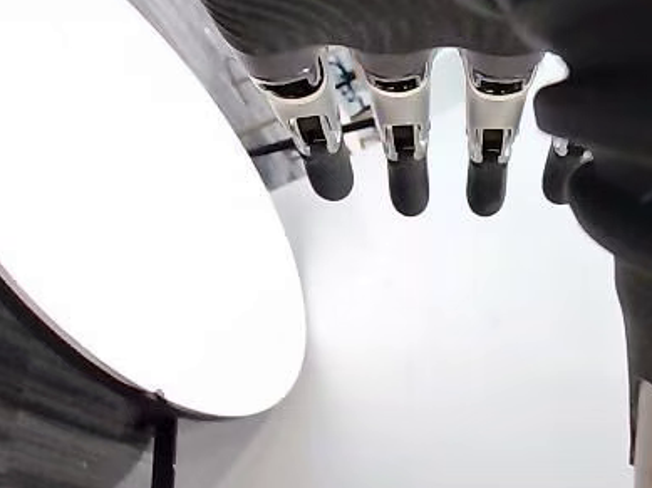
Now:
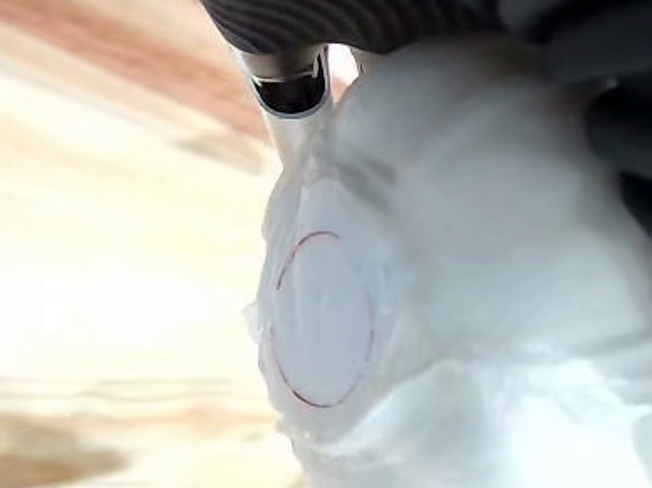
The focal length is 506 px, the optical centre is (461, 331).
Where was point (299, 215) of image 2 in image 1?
out of view
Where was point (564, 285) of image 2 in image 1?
out of view
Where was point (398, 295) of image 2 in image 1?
out of view
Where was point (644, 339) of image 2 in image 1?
out of view
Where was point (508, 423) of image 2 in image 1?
out of view
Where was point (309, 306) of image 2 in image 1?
out of view
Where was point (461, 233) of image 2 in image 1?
out of view
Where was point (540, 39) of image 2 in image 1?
on the gripper
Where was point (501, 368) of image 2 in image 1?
out of view
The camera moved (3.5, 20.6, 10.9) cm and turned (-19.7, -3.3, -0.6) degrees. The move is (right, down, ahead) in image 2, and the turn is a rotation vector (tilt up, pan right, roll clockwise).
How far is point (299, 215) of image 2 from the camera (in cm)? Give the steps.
Match in image 1: out of view, so can't triangulate
Depth by eye ≈ 8.8 cm
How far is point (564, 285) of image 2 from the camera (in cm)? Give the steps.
Match in image 1: out of view, so can't triangulate
Depth by eye ≈ 7.0 cm
